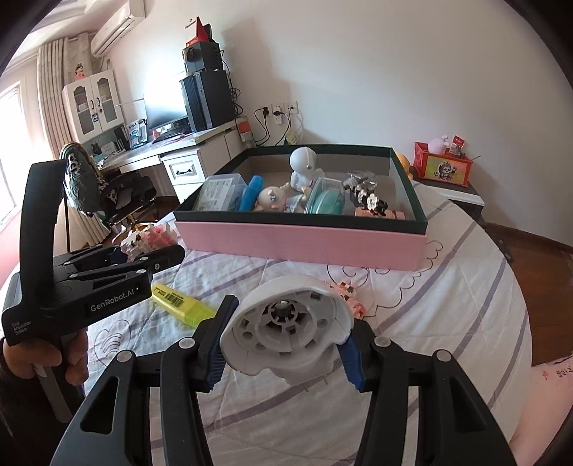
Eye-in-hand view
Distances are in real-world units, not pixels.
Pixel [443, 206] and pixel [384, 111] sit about 1087 millimeters from each other.
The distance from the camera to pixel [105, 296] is 91 millimeters.
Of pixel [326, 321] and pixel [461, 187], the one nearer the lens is pixel [326, 321].
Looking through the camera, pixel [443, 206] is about 264 millimeters away.
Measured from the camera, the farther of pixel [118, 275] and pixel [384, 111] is pixel [384, 111].
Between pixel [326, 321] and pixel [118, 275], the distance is 124 millimeters.
